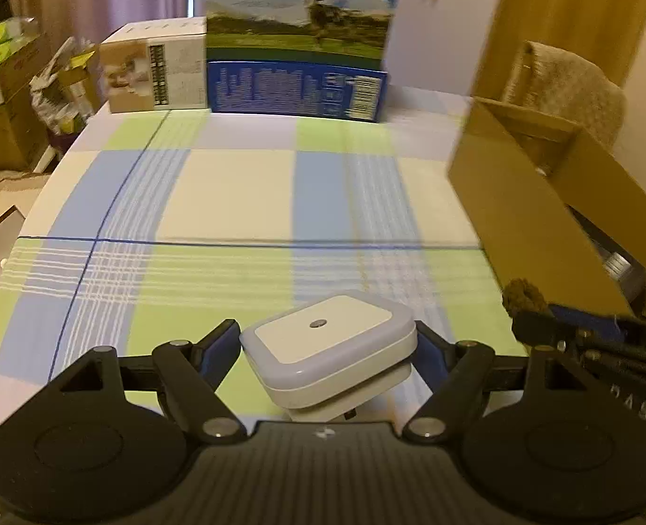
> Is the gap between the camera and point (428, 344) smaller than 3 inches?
nope
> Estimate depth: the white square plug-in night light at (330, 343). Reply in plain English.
Relative to the camera, the white square plug-in night light at (330, 343) sits at a depth of 11.7 centimetres.
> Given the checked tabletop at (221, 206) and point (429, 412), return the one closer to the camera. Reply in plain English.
Between point (429, 412) and the checked tabletop at (221, 206), the nearer to the camera turns out to be point (429, 412).
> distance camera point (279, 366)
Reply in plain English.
Point (279, 366) appears at a camera distance of 10.9 centimetres.
